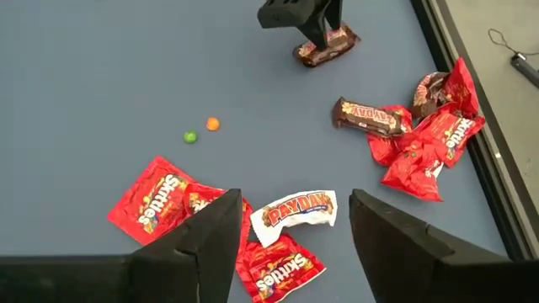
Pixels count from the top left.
(1) The brown wrapper at [429, 98] is on the left or the right of the end effector?
Solution: right
(2) From where this photo was taken, how far away is the brown candy bar at [367, 118]? Measure in metres.
Solution: 0.347
(3) Would you say the brown candy bar at [367, 118] is left or right of the gripper?
Solution: right
